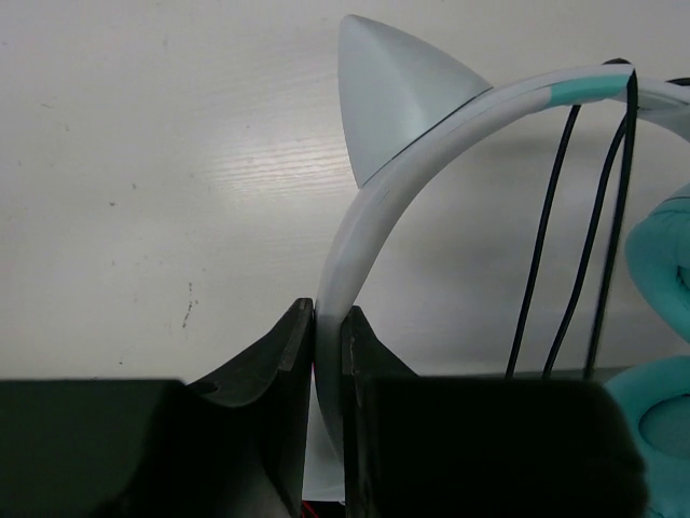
In three-dimensional space, how far apart are the point at [183, 99] and the point at [357, 105] in cm?
23.7 centimeters
In three-dimensional space, how far apart are the point at [164, 54] and the point at [231, 278] in cm?
17.4 centimeters
What is the distance between the camera and the point at [80, 319] in cm?
36.8 centimeters
What's the camera's distance to the point at [357, 105] in cm?
12.6 centimeters
